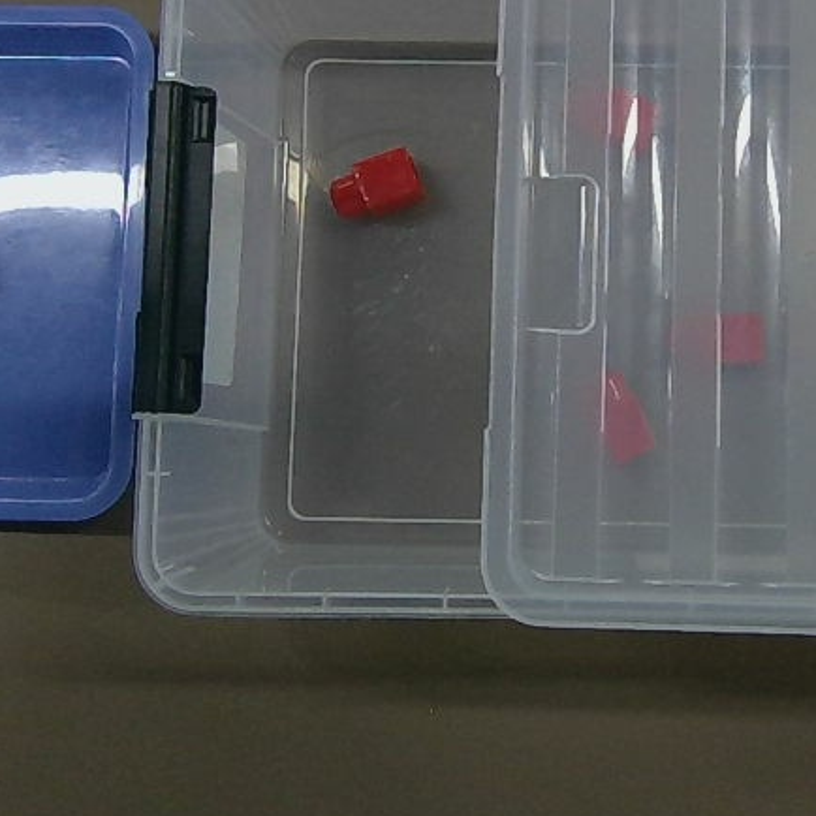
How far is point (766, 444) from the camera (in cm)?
66.9
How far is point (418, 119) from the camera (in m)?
0.873
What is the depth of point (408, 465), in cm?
84.2
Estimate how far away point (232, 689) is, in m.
0.830
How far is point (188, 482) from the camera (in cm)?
84.4
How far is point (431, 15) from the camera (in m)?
0.879
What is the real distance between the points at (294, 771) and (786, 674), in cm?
32.1
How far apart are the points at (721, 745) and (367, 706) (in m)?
0.227
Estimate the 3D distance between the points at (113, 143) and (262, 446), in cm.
22.5
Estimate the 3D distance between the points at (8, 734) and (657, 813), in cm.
41.5
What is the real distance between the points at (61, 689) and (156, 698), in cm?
6.0
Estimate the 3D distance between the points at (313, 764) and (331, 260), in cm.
32.4
